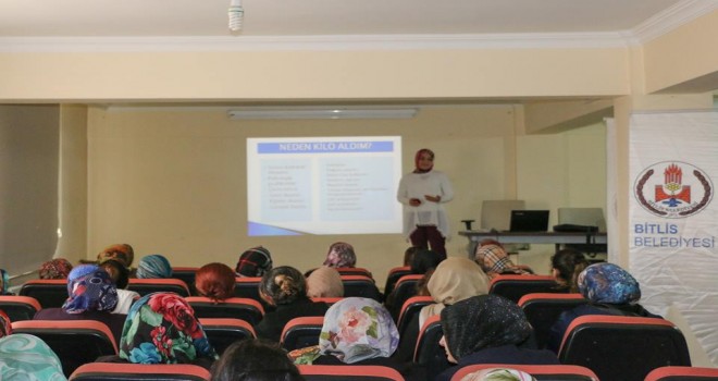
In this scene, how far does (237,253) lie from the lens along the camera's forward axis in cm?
979

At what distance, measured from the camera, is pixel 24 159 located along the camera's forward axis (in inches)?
299

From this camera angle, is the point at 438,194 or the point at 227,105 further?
the point at 227,105

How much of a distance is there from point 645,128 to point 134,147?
6222 mm

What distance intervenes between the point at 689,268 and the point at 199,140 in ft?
19.8

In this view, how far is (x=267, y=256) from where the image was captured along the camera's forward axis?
5.45m

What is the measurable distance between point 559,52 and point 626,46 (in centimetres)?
49

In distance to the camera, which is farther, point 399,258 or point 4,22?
point 399,258

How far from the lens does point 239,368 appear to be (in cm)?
146

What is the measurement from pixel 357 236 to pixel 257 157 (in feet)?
5.07

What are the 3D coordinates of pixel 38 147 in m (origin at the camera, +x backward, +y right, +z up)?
(-7.96, -3.20, 0.43)

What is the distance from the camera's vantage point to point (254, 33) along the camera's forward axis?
230 inches

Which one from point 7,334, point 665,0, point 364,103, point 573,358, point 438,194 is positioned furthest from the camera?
point 364,103

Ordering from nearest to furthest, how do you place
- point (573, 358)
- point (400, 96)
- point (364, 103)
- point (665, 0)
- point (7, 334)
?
point (7, 334) → point (573, 358) → point (665, 0) → point (400, 96) → point (364, 103)

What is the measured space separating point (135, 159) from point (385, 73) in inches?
185

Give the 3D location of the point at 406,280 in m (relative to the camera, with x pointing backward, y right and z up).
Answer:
(-4.59, 0.27, -0.52)

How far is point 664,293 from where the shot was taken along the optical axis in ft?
18.4

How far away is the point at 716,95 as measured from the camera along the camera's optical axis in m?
7.55

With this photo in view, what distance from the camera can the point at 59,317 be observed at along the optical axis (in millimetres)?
3197

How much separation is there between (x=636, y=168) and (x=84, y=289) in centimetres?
400

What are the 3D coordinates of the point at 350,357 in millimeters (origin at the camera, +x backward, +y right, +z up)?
(-2514, -26, -526)

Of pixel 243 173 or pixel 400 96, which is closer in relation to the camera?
pixel 400 96

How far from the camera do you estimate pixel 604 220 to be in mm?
9250
